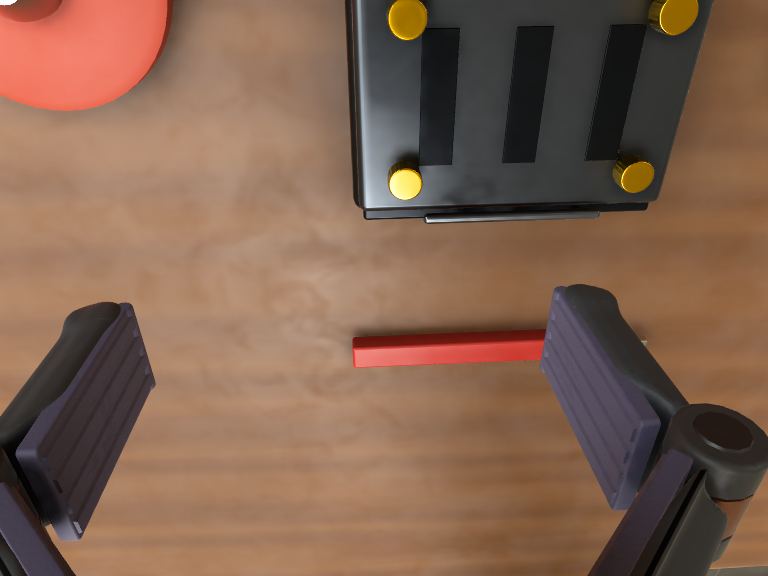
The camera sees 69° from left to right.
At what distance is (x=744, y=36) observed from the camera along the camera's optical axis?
0.294m

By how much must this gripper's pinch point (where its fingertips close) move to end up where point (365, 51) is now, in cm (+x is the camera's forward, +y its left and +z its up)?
(10.3, -0.1, 11.2)

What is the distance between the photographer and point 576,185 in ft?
0.912

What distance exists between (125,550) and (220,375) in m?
0.232

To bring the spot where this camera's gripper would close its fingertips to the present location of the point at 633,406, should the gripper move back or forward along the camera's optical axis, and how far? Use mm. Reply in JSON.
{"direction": "back", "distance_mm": 38}

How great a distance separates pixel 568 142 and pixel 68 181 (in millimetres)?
271

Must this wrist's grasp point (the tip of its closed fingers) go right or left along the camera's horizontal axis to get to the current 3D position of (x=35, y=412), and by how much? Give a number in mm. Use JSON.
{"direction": "left", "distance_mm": 52}

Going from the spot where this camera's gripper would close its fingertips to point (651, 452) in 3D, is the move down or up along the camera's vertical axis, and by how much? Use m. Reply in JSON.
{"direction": "down", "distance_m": 0.019}

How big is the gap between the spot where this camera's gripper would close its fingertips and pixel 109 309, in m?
0.053

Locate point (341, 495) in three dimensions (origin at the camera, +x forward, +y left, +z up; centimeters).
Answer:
(47.7, 3.6, -17.7)

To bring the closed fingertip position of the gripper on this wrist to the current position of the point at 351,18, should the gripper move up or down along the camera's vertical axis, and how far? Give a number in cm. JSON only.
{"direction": "up", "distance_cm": 12.9}

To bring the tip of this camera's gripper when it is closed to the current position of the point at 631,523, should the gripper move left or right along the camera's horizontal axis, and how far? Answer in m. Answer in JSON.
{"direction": "right", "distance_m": 0.043}

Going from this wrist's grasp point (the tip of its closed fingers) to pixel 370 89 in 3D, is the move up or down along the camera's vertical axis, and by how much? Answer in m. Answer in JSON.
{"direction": "up", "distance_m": 0.099}

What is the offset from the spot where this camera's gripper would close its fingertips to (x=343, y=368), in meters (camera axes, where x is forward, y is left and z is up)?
(0.265, 0.020, -0.047)

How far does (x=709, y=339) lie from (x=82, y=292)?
43.2 centimetres

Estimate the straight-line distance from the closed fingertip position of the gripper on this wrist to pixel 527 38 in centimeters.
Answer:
17.0

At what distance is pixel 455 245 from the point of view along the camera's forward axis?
35.2 centimetres

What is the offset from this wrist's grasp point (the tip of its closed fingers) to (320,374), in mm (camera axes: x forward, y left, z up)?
(267, 37, -51)

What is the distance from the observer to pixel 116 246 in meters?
0.339

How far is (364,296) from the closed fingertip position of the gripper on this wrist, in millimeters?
233
